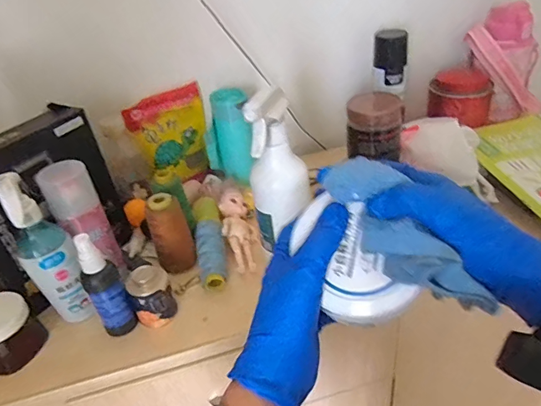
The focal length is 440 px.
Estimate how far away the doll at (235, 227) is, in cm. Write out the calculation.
Opposite edges: (222, 183), (254, 270)
Physical size ≈ 13.1 cm
Apparent size = √((254 − 222)² + (270 − 183)²) = 93 px
Depth = focal length × physical size / apparent size = 440 × 13.1 / 93 = 62.0 cm
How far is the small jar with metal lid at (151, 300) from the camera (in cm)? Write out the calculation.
Opposite edges: (140, 266), (164, 325)
Physical size ≈ 7.4 cm
Apparent size = √((164 − 140)² + (325 − 266)²) = 64 px
Depth = focal length × physical size / apparent size = 440 × 7.4 / 64 = 50.9 cm
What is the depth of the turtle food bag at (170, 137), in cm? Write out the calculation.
Opposite edges: (155, 93), (185, 180)
Physical size ≈ 14.7 cm
Apparent size = √((185 − 155)² + (180 − 93)²) = 92 px
Depth = focal length × physical size / apparent size = 440 × 14.7 / 92 = 70.3 cm
